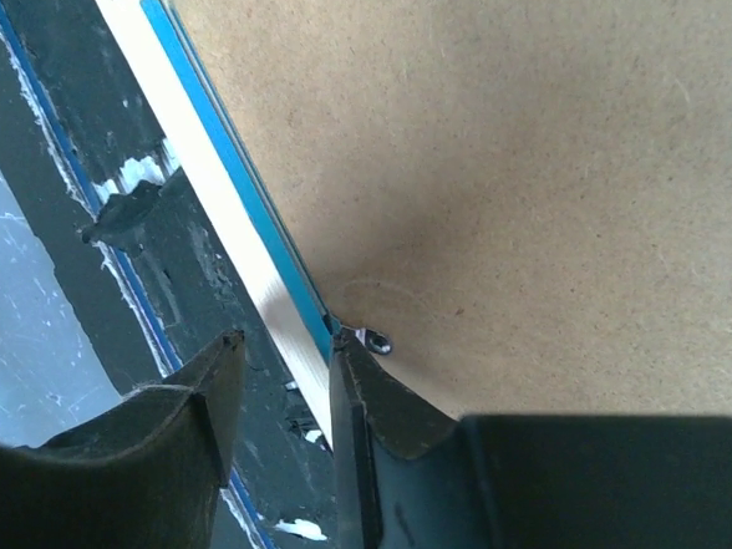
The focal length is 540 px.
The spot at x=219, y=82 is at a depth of 143 millimetres.
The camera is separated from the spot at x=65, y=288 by 245 millimetres.
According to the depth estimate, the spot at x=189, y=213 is 189 millimetres from the camera.
